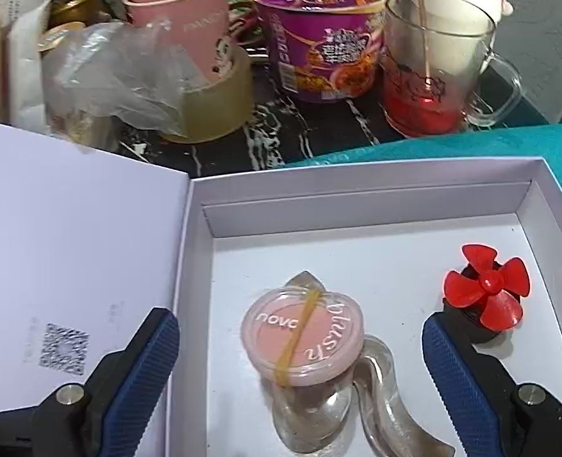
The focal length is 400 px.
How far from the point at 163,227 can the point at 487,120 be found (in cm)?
26.8

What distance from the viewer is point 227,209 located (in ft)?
0.76

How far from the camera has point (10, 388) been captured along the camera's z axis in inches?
4.57

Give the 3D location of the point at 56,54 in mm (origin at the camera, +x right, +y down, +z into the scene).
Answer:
(-138, -103, 193)

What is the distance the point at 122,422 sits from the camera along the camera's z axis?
0.239 feet

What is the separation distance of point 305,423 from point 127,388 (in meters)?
0.10

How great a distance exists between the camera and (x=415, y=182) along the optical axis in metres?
0.22

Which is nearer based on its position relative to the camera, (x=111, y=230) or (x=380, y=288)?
(x=111, y=230)

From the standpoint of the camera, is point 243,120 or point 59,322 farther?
point 243,120

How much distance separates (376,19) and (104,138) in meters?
0.24

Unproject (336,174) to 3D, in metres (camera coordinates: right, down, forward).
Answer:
(0.031, -0.030, 0.216)

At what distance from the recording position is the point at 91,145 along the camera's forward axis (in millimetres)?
255

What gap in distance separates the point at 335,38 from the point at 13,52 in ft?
0.81

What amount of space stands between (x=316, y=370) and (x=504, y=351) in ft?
0.40

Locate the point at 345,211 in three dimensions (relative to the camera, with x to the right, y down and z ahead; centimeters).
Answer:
(4.0, -1.0, 23.8)

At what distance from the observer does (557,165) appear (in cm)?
26.4

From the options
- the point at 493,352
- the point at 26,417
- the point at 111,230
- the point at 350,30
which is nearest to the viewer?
the point at 26,417

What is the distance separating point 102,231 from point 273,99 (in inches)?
9.53

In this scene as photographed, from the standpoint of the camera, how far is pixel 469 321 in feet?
0.61

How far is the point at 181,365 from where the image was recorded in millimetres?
166

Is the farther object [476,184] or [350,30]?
[350,30]

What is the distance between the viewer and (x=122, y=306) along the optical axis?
0.516 ft

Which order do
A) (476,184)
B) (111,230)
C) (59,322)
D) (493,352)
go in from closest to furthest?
(59,322)
(111,230)
(493,352)
(476,184)
